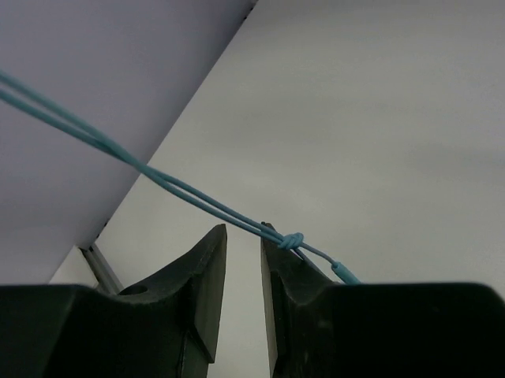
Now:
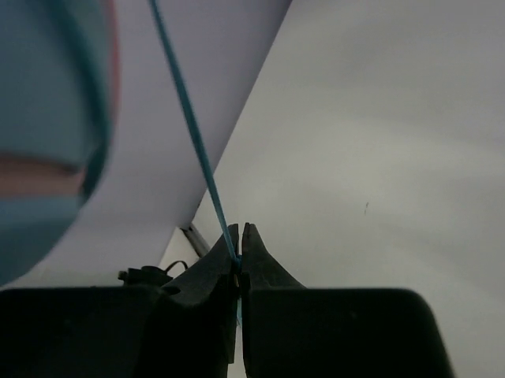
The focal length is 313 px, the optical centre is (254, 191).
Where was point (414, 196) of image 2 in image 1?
[321, 243]
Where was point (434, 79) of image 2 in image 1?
[340, 145]
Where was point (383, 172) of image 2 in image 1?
[295, 219]
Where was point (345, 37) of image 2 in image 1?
[269, 93]
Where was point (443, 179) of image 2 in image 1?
[344, 231]
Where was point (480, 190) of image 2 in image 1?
[372, 243]
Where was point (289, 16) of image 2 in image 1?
[218, 61]
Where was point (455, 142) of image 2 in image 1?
[355, 200]
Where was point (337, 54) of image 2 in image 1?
[261, 106]
